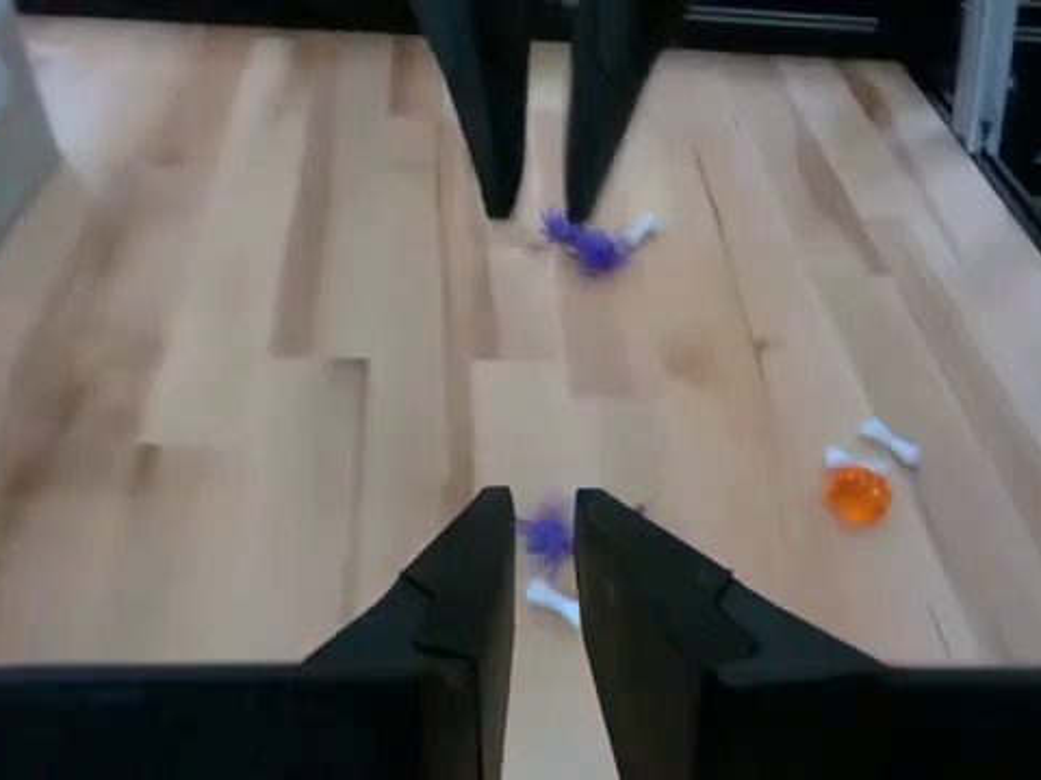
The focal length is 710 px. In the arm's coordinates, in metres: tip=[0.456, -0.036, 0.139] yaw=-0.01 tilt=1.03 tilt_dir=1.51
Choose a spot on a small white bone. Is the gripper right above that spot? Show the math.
Small white bone: pixel (877, 432)
Going straight down, the gripper lands at: (479, 740)
Gap right in the image ~ 0.169 m
Gap up in the image ~ 0.121 m
Image right, in the arm's axes = (cos(yaw), sin(yaw)) = (cos(-0.01), sin(-0.01)) = (1.000, -0.010)
Image up, in the arm's axes = (-sin(yaw), cos(yaw)) = (0.010, 1.000)
Move = gap right * image right + gap up * image up = 0.169 * (1.000, -0.010) + 0.121 * (0.010, 1.000) = (0.170, 0.119) m
Goal = tip + move = (0.456, -0.036) + (0.170, 0.119) = (0.626, 0.083) m
Length of the move = sqrt(0.170**2 + 0.119**2) = 0.208 m
Lined up (within 0.02 m)? 0.208 >= 0.02, so no
